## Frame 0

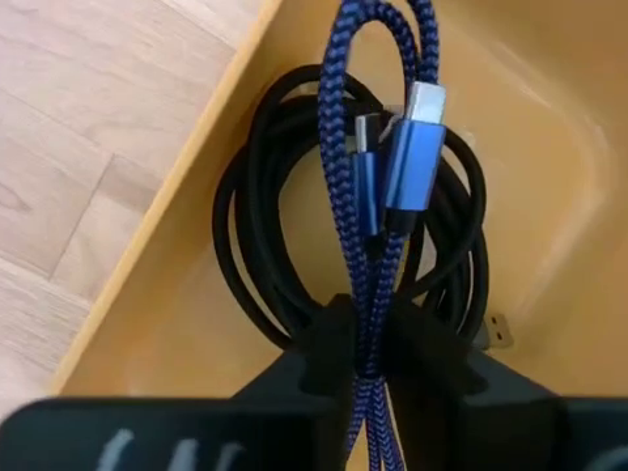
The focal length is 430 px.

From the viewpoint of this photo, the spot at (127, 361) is 135 mm away.
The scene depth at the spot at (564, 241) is 138 mm.
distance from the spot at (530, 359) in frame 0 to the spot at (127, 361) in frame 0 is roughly 131 mm
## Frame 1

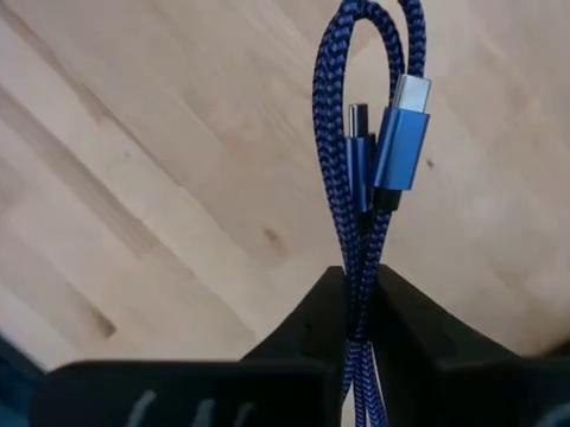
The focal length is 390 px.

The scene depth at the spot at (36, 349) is 370 mm.
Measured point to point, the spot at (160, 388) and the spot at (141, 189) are 287 mm apart.
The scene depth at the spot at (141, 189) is 304 mm.
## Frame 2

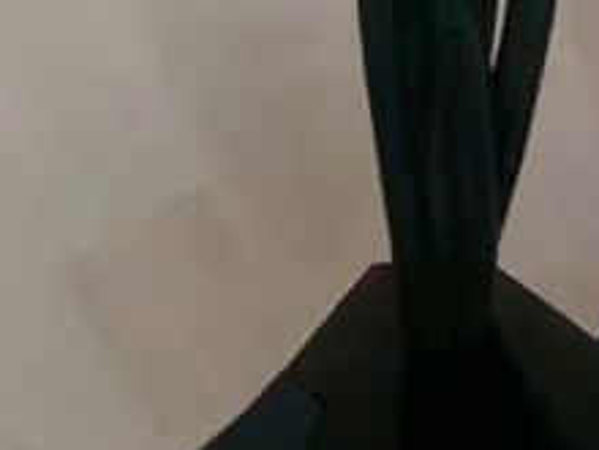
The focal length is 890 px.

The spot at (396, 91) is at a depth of 96 mm.
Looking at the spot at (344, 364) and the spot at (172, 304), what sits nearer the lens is the spot at (344, 364).
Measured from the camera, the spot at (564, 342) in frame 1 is 294 mm away.
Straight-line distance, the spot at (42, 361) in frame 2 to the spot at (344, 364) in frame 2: 160 mm.
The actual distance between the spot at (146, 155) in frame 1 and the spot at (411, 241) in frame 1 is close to 210 mm.
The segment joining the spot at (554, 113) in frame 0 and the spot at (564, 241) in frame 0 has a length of 42 mm.
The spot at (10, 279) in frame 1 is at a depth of 348 mm.
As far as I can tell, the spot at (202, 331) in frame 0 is 138 mm from the camera.
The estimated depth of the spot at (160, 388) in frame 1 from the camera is 36 mm.
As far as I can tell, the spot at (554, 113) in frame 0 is 129 mm from the camera.
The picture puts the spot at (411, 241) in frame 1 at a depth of 287 mm.
